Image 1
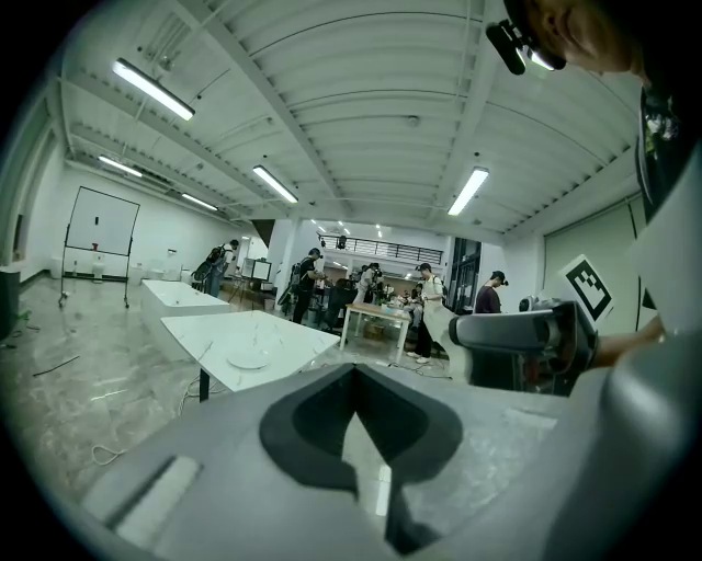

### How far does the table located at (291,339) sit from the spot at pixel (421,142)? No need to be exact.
2.5 m.

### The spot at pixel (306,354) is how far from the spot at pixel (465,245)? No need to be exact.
6.8 m.

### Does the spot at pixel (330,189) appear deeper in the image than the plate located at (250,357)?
Yes.

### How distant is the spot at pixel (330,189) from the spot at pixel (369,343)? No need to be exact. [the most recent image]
3.1 m.

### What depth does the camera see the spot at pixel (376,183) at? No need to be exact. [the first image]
2.7 m.

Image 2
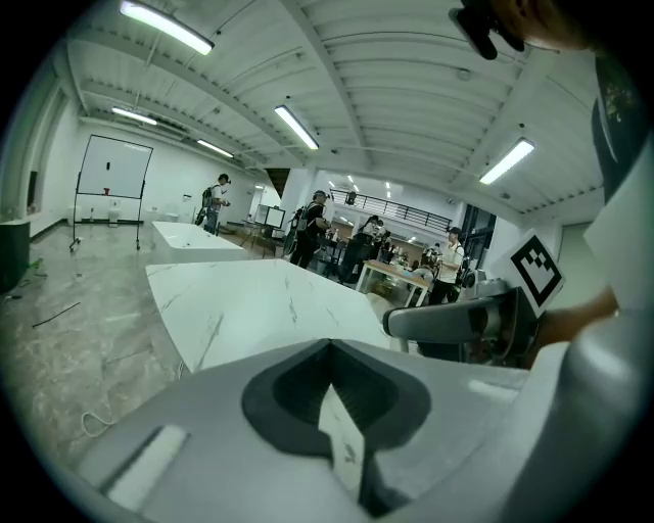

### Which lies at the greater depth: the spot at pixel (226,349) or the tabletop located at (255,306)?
The tabletop located at (255,306).

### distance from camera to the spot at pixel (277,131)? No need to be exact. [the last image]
2.8 m.

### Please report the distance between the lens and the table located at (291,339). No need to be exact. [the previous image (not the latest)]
0.8 m.

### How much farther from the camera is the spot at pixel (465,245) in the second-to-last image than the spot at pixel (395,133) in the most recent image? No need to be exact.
3.5 m.

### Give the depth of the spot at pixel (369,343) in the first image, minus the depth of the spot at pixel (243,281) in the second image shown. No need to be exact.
2.7 m.

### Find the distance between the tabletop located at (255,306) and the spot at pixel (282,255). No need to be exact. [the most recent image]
4.0 m.

